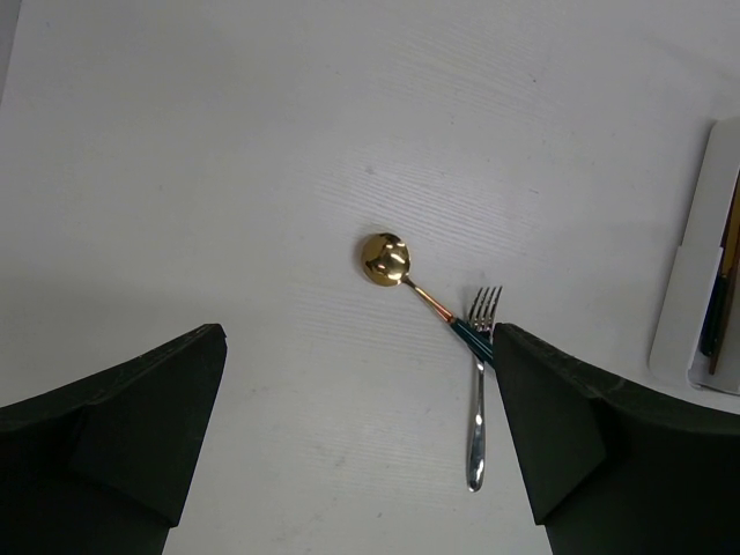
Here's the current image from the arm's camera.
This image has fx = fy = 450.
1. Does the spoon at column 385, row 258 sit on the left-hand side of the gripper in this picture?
no
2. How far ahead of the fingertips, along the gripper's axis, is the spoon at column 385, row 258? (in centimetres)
Around 15.5 centimeters to go.
